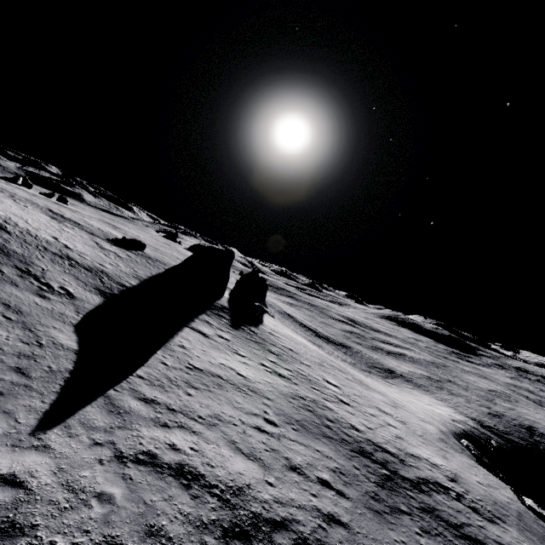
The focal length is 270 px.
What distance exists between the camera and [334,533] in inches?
338

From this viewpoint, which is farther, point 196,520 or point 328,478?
point 328,478

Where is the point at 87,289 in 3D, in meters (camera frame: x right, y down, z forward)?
(-12.09, 1.08, 17.78)

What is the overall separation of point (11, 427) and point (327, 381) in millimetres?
19799

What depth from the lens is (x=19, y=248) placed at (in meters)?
17.5

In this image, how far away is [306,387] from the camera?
1922 centimetres

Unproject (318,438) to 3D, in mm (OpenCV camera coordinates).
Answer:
(2291, 8219, 13453)

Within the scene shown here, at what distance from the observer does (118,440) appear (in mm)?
8438

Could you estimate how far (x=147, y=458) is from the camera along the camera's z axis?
8250mm

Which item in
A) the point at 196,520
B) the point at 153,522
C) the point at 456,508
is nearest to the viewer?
the point at 153,522

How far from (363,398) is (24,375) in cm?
2253

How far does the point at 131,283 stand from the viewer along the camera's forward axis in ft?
75.9

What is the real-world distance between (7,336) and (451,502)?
20.9m

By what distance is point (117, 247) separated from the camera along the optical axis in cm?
3347

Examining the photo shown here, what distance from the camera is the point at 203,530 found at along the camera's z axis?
6879mm

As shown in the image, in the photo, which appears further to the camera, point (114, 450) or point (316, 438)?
point (316, 438)

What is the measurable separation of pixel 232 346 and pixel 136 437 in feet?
39.1

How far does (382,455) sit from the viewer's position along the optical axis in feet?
48.3

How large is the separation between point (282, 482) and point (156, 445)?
4.57m

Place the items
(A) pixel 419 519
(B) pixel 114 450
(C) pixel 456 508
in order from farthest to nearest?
(C) pixel 456 508 → (A) pixel 419 519 → (B) pixel 114 450

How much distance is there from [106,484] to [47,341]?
704 centimetres

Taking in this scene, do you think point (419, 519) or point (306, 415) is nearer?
point (419, 519)

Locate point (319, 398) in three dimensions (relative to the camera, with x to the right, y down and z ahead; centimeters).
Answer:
(317, 841, 1825)
